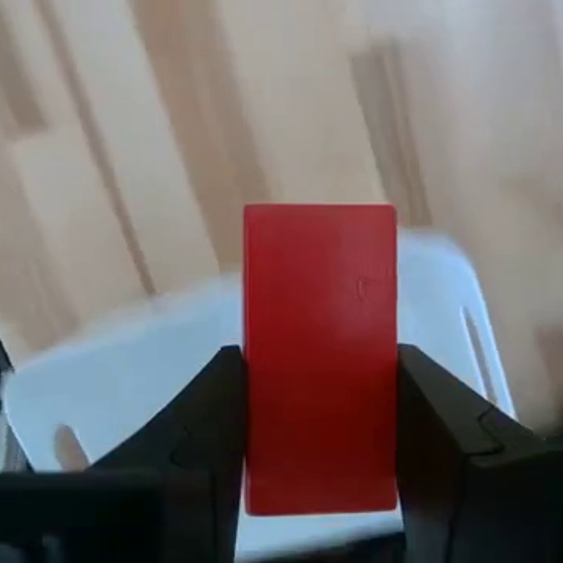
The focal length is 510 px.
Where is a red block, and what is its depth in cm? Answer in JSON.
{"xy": [319, 297], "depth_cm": 9.7}
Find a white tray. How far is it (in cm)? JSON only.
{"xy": [122, 376], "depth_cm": 21.7}
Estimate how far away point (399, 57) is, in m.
0.227
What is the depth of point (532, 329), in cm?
25.9
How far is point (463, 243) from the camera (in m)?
0.249
